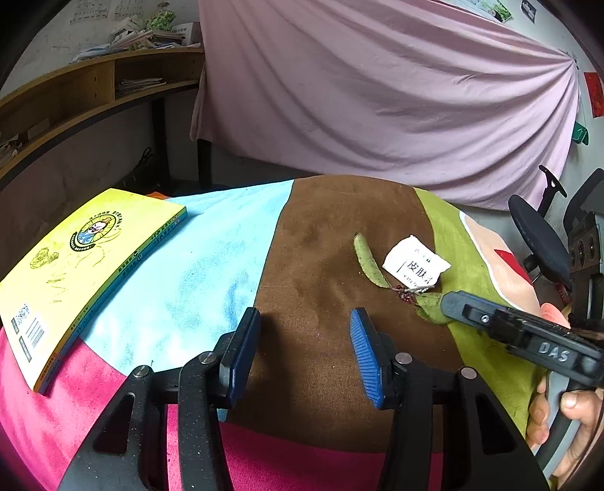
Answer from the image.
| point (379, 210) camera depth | 22.2 cm |
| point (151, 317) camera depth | 11.6 cm |
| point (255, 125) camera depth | 81.5 cm |
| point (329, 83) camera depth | 69.0 cm |
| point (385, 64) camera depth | 60.9 cm |
